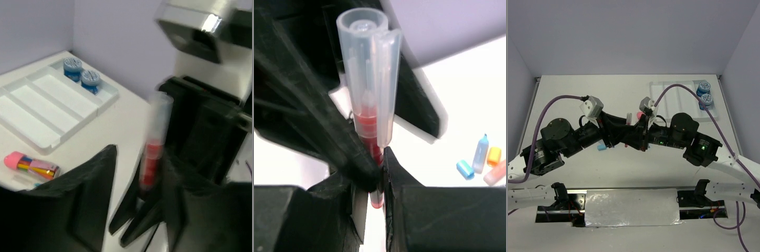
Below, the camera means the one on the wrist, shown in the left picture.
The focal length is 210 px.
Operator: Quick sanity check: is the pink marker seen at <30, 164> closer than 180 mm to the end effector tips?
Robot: No
